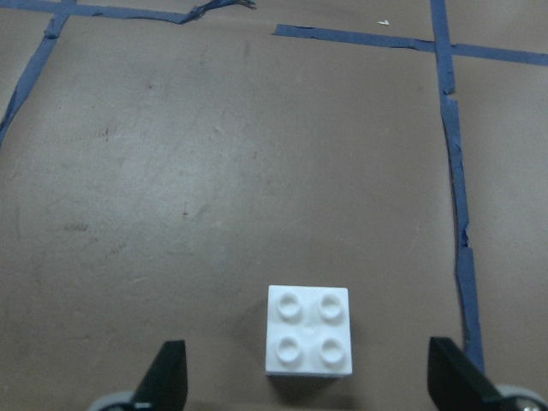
shift to point the jaws at the block: 0.1 centimeters to the right and 0.7 centimeters up
